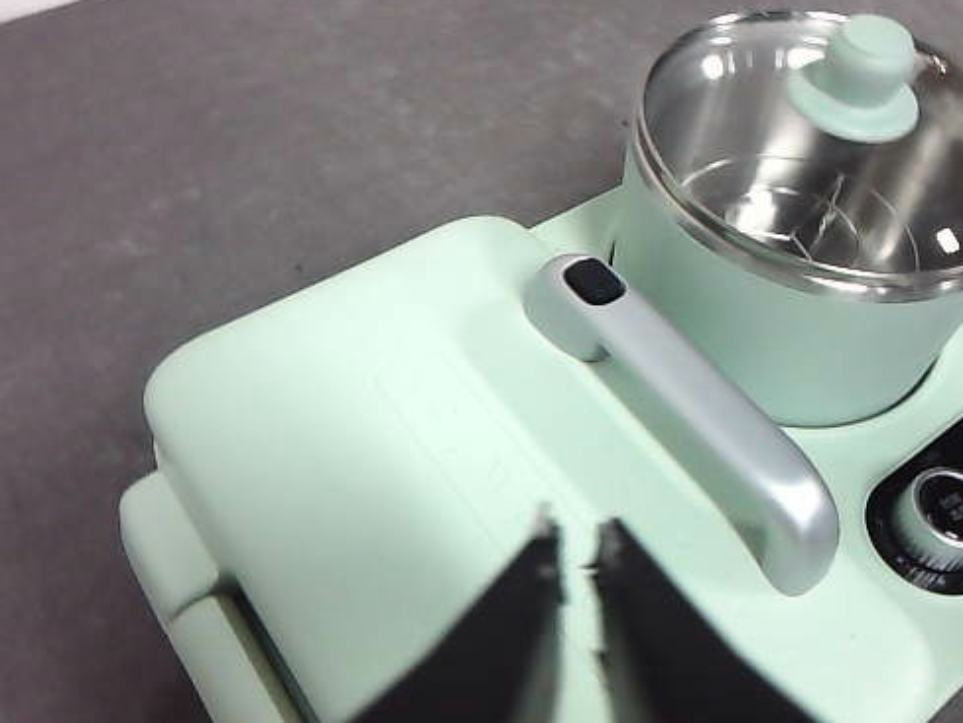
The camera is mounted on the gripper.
To aim the arm at the lid knob, jog it 0.10 meters to the right and 0.04 meters up.
The sideways correction needed to align the end effector with the silver handle near (x=753, y=471) is 0.05 meters to the right.
In the gripper's forward direction, the gap from the tips to the silver handle near (x=753, y=471) measures 0.14 meters.
The estimated depth of the lid knob from the camera is 0.32 meters.
